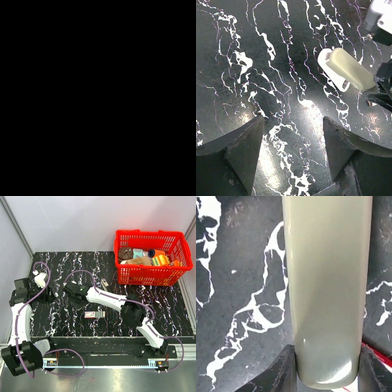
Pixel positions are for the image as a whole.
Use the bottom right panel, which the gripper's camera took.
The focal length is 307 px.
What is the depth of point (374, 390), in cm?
9.2
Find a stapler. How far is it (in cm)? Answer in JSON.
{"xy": [326, 241], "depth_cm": 9.7}
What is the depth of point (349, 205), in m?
0.09
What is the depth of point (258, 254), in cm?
18.5
